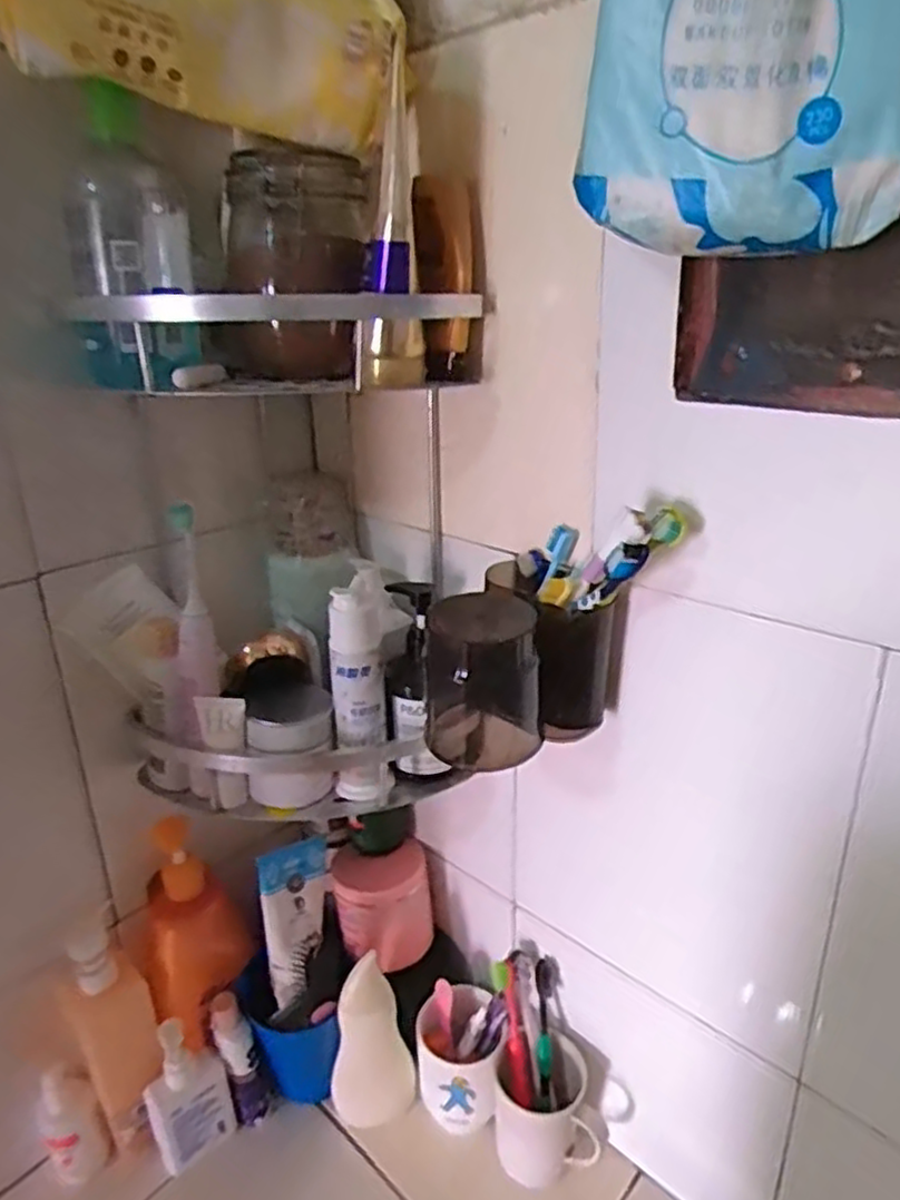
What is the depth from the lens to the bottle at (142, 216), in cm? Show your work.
Opposite edges: (110, 83), (148, 390)
True span parallel to the image plane ≈ 18.6 cm
Span in pixels = sqrt((148 - 110)^2 + (390 - 83)^2) = 309 px
Focal length ≈ 770 px
Distance = focal length * true span / span in pixels = 770 * 18.6 / 309 = 46.3 cm
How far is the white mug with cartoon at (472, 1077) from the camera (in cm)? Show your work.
Opposite edges: (469, 984), (448, 1134)
True span parallel to the image plane ≈ 13.7 cm
Span in pixels = sqrt((469 - 448)^2 + (1134 - 984)^2) = 151 px
Distance = focal length * true span / span in pixels = 770 * 13.7 / 151 = 69.9 cm
